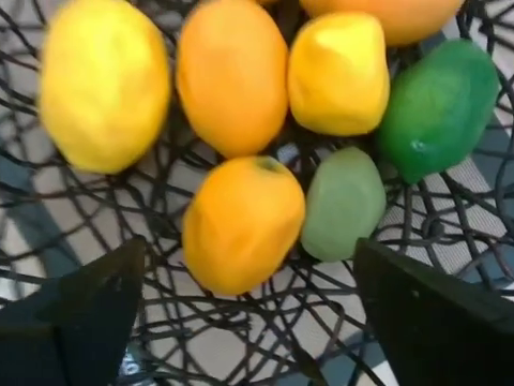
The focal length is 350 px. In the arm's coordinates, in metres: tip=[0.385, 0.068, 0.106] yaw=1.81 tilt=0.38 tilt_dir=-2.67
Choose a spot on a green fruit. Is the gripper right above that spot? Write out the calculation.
Green fruit: at (444, 91)
Going straight down, the gripper lands at: (250, 238)
Gap right in the image: about 0.090 m
Gap up in the image: about 0.066 m
Image right, in the arm's axes = (cos(yaw), sin(yaw)) = (cos(1.81), sin(1.81)) = (-0.237, 0.972)
Image up, in the arm's axes = (-sin(yaw), cos(yaw)) = (-0.972, -0.237)
Move = gap right * image right + gap up * image up = 0.090 * (-0.237, 0.972) + 0.066 * (-0.972, -0.237) = (-0.085, 0.072) m
Target = tip + move = (0.385, 0.068) + (-0.085, 0.072) = (0.300, 0.140) m
Length of the move = sqrt((-0.085)^2 + 0.072^2) = 0.111 m
Lined up (within 0.02 m)? 0.111 >= 0.02, so no
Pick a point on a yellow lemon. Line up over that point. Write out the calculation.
Yellow lemon: at (337, 78)
Going straight down, the gripper lands at: (250, 238)
Gap right in the image: about 0.039 m
Gap up in the image: about 0.070 m
Image right, in the arm's axes = (cos(yaw), sin(yaw)) = (cos(1.81), sin(1.81)) = (-0.237, 0.972)
Image up, in the arm's axes = (-sin(yaw), cos(yaw)) = (-0.972, -0.237)
Move = gap right * image right + gap up * image up = 0.039 * (-0.237, 0.972) + 0.070 * (-0.972, -0.237) = (-0.077, 0.021) m
Target = tip + move = (0.385, 0.068) + (-0.077, 0.021) = (0.308, 0.089) m
Length of the move = sqrt((-0.077)^2 + 0.021^2) = 0.080 m
Lined up already (within 0.02 m)? 0.080 >= 0.02, so no
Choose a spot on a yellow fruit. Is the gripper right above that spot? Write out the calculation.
Yellow fruit: at (104, 79)
Going straight down, the gripper lands at: (250, 238)
Gap right in the image: about -0.064 m
Gap up in the image: about 0.070 m
Image right, in the arm's axes = (cos(yaw), sin(yaw)) = (cos(1.81), sin(1.81)) = (-0.237, 0.972)
Image up, in the arm's axes = (-sin(yaw), cos(yaw)) = (-0.972, -0.237)
Move = gap right * image right + gap up * image up = -0.064 * (-0.237, 0.972) + 0.070 * (-0.972, -0.237) = (-0.053, -0.079) m
Target = tip + move = (0.385, 0.068) + (-0.053, -0.079) = (0.332, -0.011) m
Length of the move = sqrt((-0.053)^2 + (-0.079)^2) = 0.095 m
Lined up (within 0.02 m)? 0.095 >= 0.02, so no
